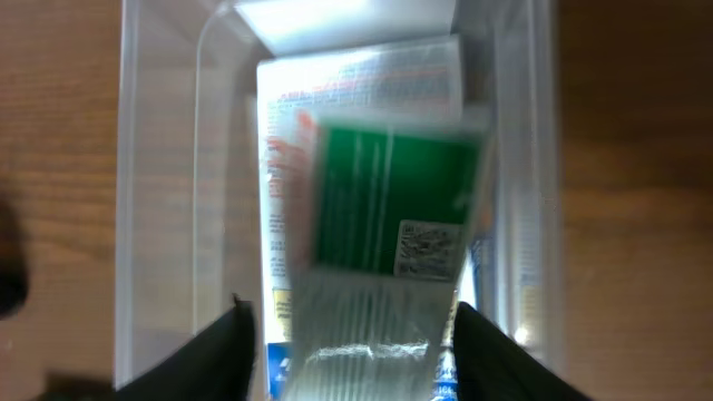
Q: What distance is there between the point at 39,128 and the point at 500,204 (centimeters)? A rough figure will do. Just the number.
A: 30
Q: Range to the point at 627,375 (centimeters)? A rough figure will do. Just the number.
A: 18
Q: Depth to the point at 260,97, please. In centimeters, please. A rough figure will do. Just the number.
A: 18
Q: depth check: the point at 93,275 beyond the point at 500,204?
A: yes
Q: what's the real distance the point at 199,43 to the point at 260,97
In centimeters, please. A rough figure will do. Just the number.
A: 8
Q: Depth to the point at 657,343, please. In centimeters, please. A rough figure will do. Just the number.
A: 17
Q: Let me know the depth of the point at 39,128. In centimeters, please. A rough figure will do. Just the number.
A: 25
